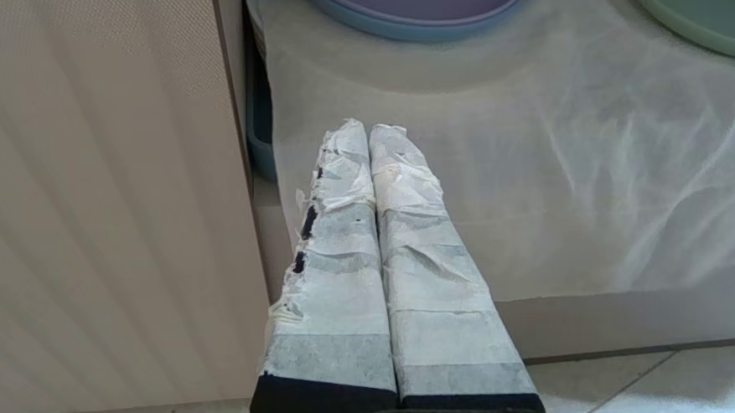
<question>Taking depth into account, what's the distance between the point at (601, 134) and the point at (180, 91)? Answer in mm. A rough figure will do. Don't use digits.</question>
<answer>two hundred seventy-six millimetres</answer>
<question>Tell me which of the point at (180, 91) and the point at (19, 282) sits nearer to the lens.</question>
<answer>the point at (180, 91)</answer>
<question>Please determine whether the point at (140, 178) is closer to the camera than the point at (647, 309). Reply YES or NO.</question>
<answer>YES</answer>
